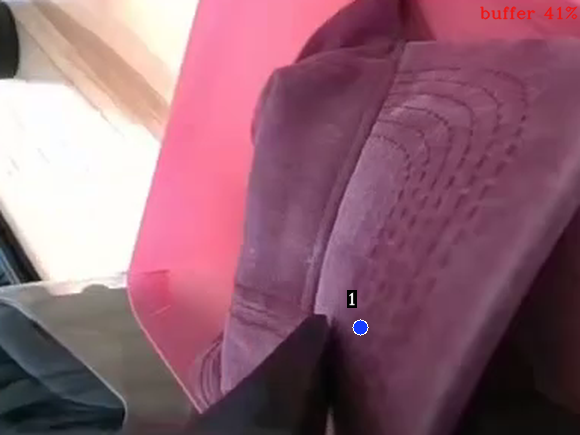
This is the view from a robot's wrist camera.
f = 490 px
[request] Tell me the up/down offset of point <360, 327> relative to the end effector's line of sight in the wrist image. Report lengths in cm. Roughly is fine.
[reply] up: 1 cm
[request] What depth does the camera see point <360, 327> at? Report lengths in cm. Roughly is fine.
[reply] 9 cm
